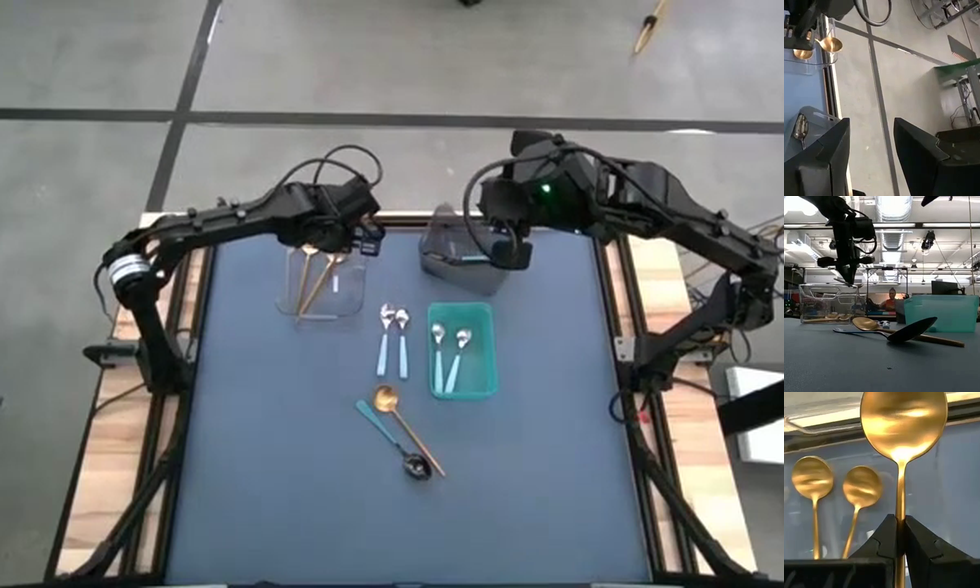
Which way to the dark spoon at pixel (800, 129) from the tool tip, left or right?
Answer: left
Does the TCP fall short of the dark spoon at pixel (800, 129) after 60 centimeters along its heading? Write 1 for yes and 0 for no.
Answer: 0
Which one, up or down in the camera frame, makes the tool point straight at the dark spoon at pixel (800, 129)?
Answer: down
